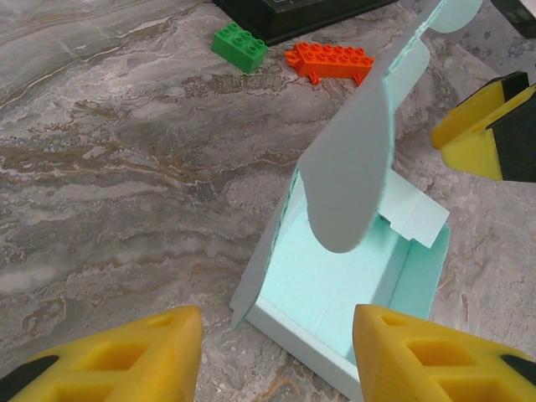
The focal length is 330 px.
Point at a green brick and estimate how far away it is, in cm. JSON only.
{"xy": [239, 46], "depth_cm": 32.5}
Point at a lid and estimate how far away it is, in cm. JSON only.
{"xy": [352, 167], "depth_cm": 7.6}
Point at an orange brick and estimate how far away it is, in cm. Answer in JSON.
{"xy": [331, 61], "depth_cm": 36.8}
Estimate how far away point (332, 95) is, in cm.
36.8
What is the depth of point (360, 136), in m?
0.074
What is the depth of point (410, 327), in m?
0.075
